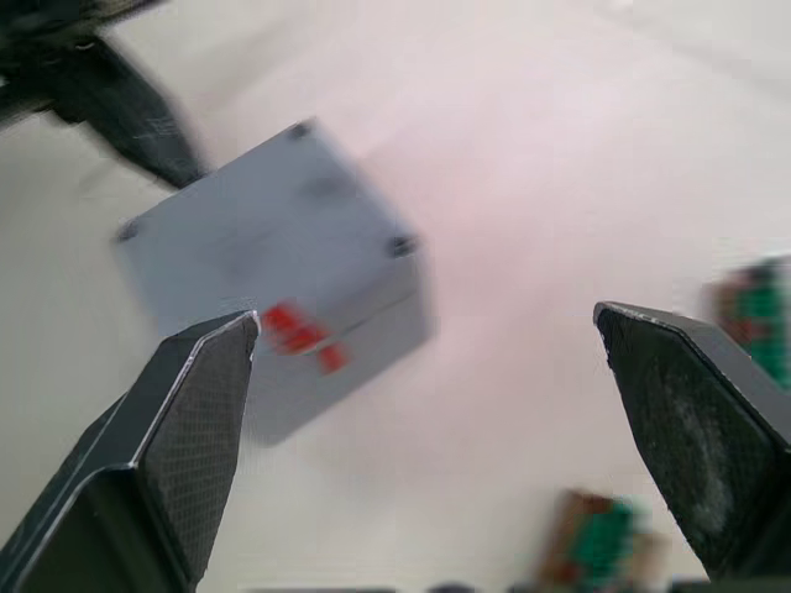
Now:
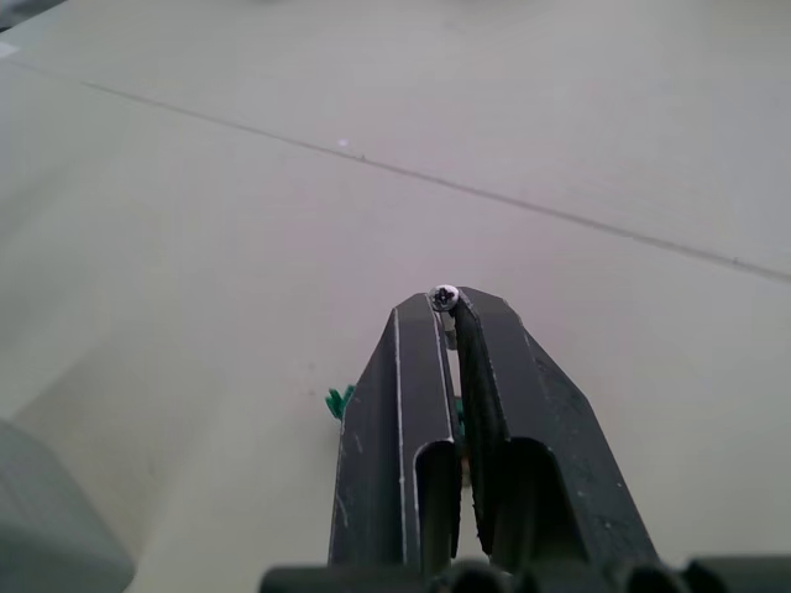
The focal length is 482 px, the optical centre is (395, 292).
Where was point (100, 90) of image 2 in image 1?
out of view
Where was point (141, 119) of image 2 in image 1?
out of view
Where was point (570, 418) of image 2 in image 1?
on the gripper
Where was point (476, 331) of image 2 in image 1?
on the gripper
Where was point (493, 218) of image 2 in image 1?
out of view
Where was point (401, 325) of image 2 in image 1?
on the gripper
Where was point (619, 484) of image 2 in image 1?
on the gripper
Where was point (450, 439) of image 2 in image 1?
on the gripper
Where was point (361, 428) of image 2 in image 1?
on the gripper
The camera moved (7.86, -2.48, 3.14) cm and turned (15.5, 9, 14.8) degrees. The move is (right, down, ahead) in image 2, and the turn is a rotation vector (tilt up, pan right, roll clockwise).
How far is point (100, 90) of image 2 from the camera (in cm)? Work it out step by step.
In image 1: out of view, so can't triangulate
Depth by eye ≈ 40.3 cm
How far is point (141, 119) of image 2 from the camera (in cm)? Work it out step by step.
In image 1: out of view, so can't triangulate
Depth by eye ≈ 35.4 cm
